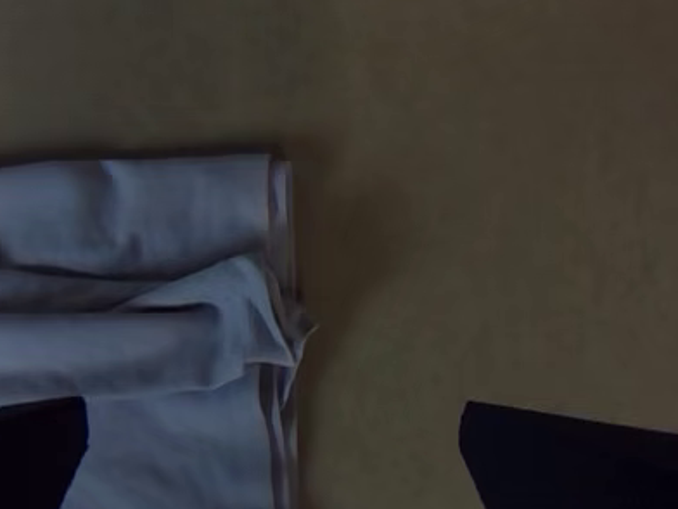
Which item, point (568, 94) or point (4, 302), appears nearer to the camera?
point (4, 302)

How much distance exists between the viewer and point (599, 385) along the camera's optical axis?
24.4 cm

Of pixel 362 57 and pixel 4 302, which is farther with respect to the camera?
pixel 362 57

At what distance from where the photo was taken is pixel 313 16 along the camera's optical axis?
0.253 metres

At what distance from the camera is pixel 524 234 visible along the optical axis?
248 millimetres

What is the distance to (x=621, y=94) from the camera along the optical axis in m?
0.258

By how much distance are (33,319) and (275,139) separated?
4.90 inches

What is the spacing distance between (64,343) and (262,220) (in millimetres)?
93

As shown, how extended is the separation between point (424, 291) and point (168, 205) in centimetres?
11.0

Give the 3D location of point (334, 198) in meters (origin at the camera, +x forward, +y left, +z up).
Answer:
(0.245, 0.002, 0.023)

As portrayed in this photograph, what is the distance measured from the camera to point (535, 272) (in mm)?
247

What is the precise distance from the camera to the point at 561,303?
0.247m

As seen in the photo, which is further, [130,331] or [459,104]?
[459,104]

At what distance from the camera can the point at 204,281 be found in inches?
8.59

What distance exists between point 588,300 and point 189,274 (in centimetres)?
17.1

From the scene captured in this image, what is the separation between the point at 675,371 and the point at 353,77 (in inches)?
7.94

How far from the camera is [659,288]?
0.820ft

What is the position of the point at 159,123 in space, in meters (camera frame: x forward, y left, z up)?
(0.243, 0.076, 0.057)

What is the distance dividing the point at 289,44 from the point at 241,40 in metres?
0.022

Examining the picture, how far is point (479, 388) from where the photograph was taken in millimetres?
241

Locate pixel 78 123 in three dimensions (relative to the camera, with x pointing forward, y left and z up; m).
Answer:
(0.241, 0.114, 0.059)
